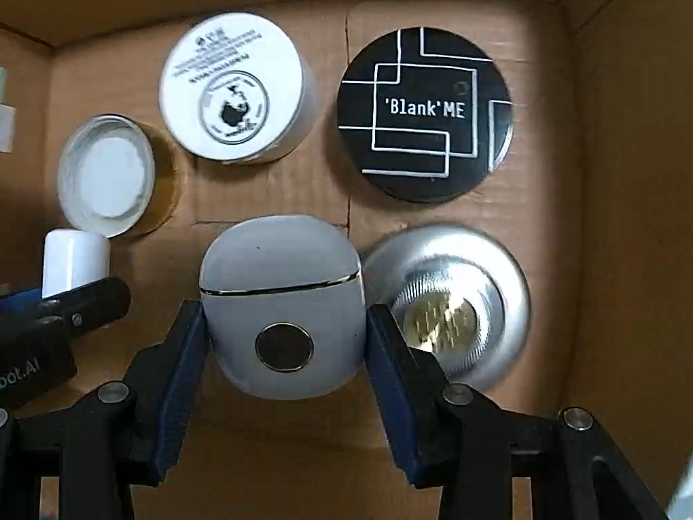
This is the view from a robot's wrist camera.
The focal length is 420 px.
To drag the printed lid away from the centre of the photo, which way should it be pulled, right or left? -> Left.
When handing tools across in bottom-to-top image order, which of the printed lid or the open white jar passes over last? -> The printed lid.
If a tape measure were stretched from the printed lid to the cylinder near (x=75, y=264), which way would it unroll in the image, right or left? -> Left.
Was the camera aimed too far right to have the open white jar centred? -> Yes.
